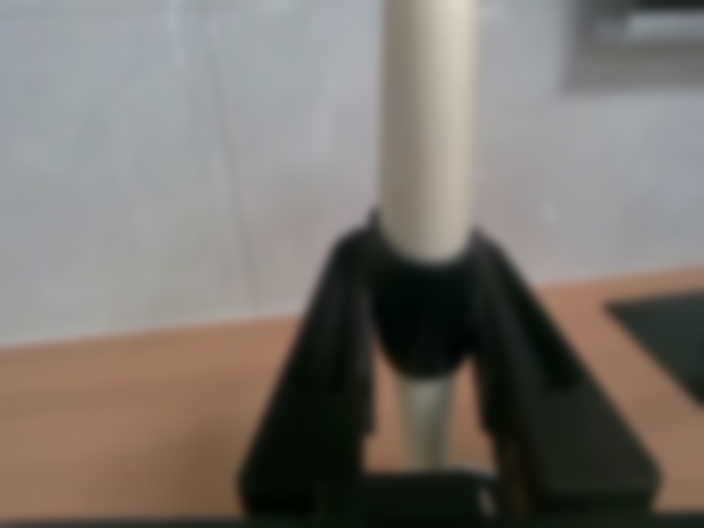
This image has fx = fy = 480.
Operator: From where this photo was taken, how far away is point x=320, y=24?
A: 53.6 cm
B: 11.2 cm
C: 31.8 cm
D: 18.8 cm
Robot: A
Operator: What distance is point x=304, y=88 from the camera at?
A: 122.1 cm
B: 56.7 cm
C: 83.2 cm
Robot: B
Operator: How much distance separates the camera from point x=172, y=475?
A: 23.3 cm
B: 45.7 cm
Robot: B
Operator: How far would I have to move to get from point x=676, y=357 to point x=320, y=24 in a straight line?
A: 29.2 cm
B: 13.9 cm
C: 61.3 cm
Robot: C
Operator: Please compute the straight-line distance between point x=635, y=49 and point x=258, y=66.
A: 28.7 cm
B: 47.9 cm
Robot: B
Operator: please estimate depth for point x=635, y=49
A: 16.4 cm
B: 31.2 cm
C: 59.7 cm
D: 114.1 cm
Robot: C
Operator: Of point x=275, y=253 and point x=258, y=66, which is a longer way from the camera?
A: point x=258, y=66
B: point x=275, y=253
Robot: B
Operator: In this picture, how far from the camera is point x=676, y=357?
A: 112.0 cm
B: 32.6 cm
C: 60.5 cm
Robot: C
